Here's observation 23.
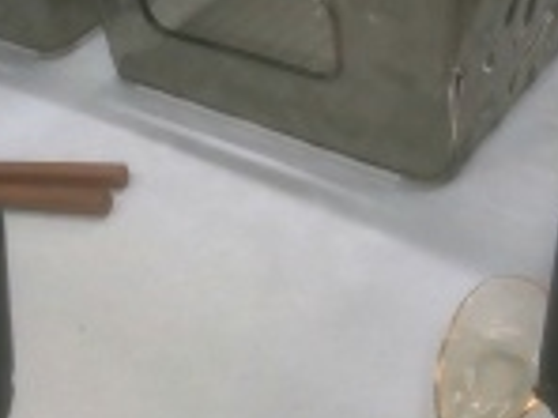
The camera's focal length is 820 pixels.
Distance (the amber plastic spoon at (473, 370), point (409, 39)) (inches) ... 4
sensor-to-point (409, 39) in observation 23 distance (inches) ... 9
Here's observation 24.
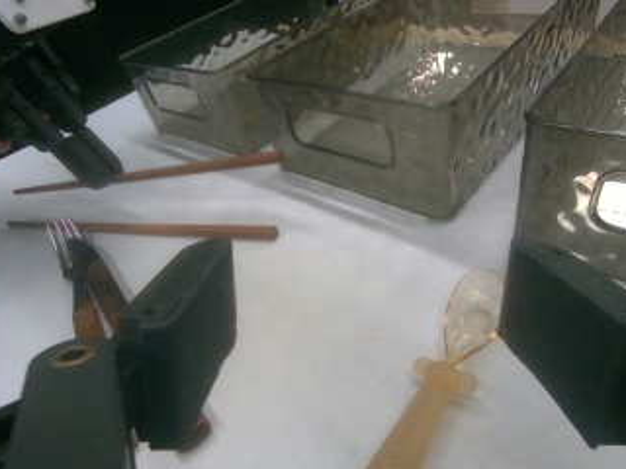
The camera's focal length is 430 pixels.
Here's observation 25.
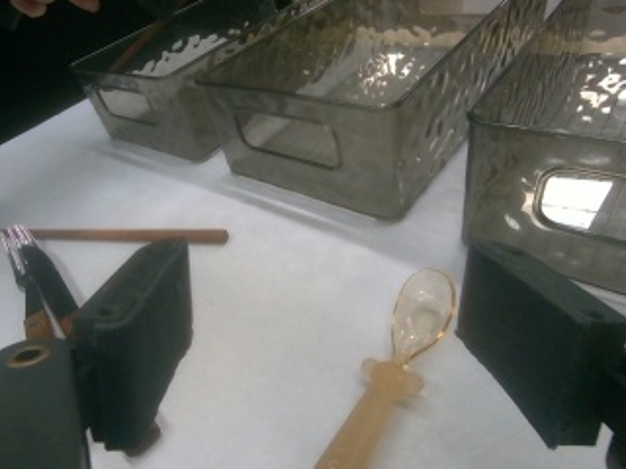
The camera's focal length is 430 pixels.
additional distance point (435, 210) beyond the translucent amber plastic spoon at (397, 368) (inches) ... 3
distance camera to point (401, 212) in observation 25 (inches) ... 10
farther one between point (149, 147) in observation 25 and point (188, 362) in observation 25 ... point (149, 147) in observation 25
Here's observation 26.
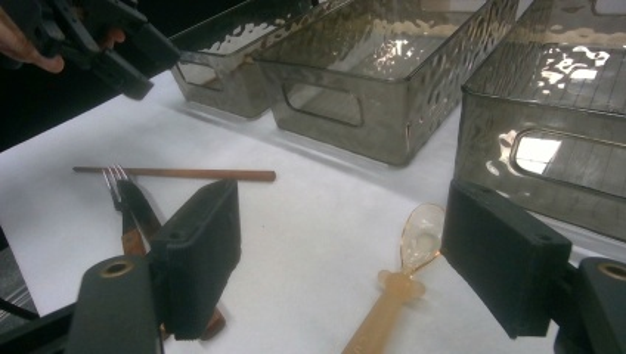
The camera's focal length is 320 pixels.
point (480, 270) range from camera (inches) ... 3
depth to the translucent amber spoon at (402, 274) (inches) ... 7
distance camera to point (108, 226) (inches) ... 11
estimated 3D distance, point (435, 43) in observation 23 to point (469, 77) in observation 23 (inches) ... 1
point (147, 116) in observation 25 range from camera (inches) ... 14
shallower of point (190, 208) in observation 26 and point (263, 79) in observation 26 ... point (190, 208) in observation 26
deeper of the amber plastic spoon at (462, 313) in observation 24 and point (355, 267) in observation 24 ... point (355, 267) in observation 24
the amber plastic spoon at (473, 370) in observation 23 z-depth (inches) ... 8
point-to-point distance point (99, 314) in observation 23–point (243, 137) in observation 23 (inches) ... 3
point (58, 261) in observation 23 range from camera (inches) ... 10
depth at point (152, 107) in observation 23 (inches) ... 12
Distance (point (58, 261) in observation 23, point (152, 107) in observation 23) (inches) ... 3
